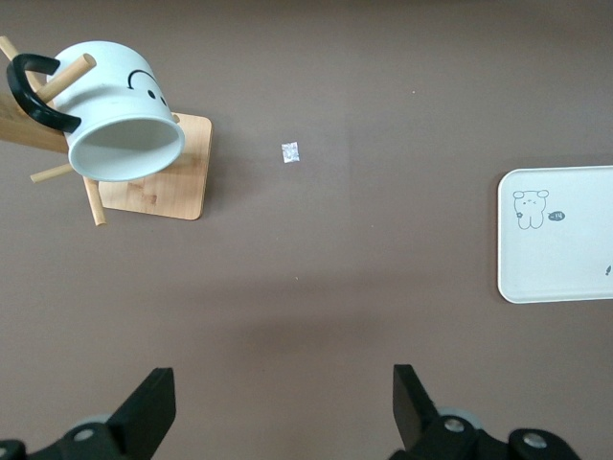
- Would a 5 cm advance of the TCP along its approach vector fall short of the black handle at (x=33, y=62)?
= Yes.
- From the wrist camera view, how far is the cup at (x=113, y=115) from the fingertips? (in cm)
= 22.9
- Need the vertical delta between the gripper's pointing axis and the black handle at (x=33, y=62) in gripper coordinates. (in cm) Count up as positive.
= 17.7
- Sideways, where's the black handle at (x=33, y=62) compared to the fingertips? (in cm) Count left as positive.
= 19.1
